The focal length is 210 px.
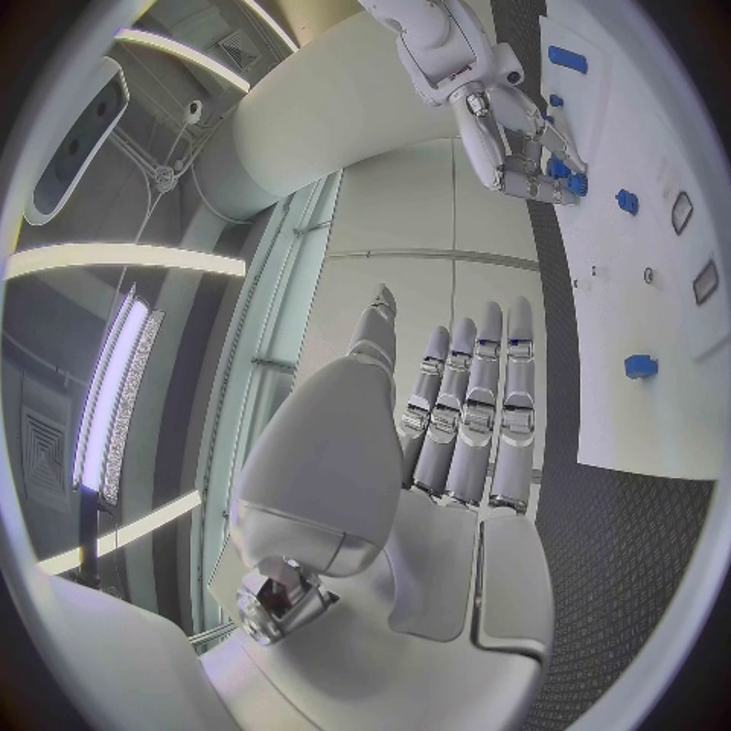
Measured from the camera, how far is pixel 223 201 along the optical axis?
1.489 meters

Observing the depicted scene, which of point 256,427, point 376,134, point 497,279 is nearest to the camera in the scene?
point 497,279

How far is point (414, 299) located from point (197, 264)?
173.2cm

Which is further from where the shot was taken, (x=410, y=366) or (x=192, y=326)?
(x=192, y=326)

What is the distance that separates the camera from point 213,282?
5.269ft

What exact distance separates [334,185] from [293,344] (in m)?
1.402

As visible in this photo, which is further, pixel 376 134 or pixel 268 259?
pixel 268 259

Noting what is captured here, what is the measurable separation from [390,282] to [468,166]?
1.011 meters

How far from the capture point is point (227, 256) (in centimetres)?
165.4

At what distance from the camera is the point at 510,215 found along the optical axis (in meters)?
1.021

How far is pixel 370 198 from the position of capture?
1528mm

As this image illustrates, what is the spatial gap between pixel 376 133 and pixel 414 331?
1.381 m

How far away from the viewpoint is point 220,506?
58.01 inches

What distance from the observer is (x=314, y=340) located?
1503 mm

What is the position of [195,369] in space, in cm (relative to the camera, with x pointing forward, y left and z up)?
(149.6, 156.6, -1.4)

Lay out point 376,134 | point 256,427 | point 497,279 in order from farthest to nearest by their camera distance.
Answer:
point 256,427 → point 376,134 → point 497,279

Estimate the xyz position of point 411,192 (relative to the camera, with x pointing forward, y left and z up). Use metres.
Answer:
(1.366, -0.329, 1.076)

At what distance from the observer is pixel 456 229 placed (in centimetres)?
116.2

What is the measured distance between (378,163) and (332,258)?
89.8cm

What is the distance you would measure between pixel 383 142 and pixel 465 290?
1.284 metres

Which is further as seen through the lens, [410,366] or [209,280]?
[209,280]

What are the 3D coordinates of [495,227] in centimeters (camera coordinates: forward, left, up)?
(105.4, -79.8, 70.5)

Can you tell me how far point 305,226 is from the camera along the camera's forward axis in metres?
1.882
